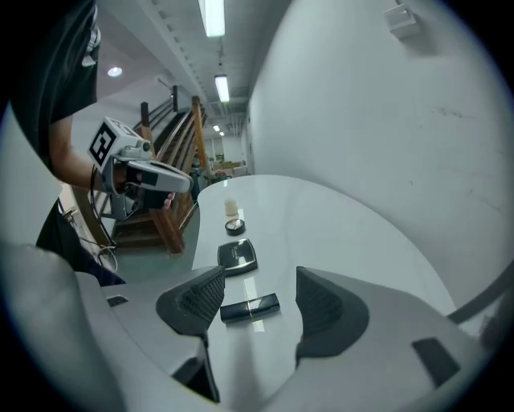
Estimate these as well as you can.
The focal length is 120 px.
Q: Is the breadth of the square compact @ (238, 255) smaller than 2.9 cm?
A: no
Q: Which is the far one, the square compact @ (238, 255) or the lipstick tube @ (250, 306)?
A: the square compact
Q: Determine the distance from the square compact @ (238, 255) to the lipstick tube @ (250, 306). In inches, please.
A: 3.6 in
